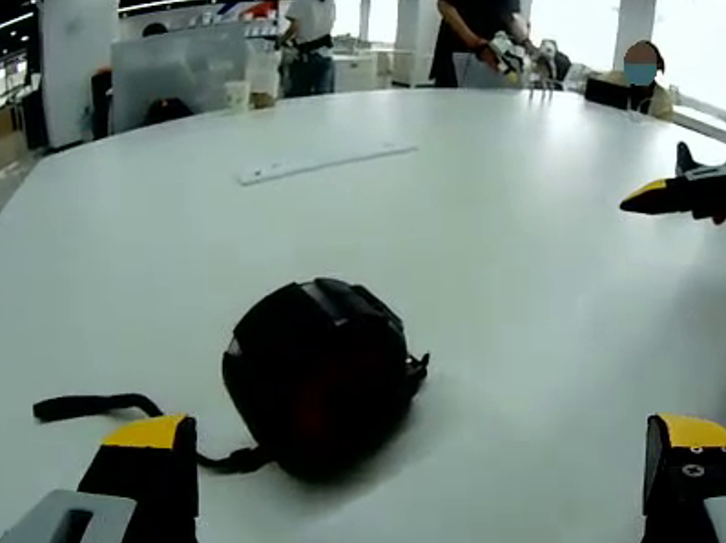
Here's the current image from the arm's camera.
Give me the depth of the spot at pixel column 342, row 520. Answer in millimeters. The depth is 157 mm.
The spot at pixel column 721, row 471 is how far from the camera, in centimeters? Depth: 5.2 cm.
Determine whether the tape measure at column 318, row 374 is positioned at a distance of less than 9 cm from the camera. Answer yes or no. No
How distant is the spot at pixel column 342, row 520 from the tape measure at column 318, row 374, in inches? approx 3.2 in
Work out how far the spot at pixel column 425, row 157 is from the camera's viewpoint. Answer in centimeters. 58.6 cm.
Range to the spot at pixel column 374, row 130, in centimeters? 72.2 cm or so.
